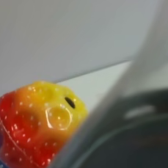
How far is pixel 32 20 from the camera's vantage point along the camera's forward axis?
1.138 ft

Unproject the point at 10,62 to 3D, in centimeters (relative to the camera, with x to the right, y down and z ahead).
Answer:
(-5.8, -1.7, 35.7)

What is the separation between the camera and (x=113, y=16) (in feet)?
1.27

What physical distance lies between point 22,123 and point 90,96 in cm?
11.9

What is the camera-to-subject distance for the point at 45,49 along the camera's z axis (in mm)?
367

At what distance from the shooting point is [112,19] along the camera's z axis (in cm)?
38.8

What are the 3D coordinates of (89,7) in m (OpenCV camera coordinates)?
(0.004, -0.063, 0.368)

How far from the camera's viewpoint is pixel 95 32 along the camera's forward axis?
38.5 cm

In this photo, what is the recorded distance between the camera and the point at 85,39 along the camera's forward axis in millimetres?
382

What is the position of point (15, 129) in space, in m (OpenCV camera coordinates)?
(-0.038, 0.026, 0.252)

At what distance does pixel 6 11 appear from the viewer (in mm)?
331

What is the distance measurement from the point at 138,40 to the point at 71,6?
90 mm

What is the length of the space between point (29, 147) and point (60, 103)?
0.105 ft

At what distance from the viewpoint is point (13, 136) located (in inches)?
9.86

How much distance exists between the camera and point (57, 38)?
368 millimetres
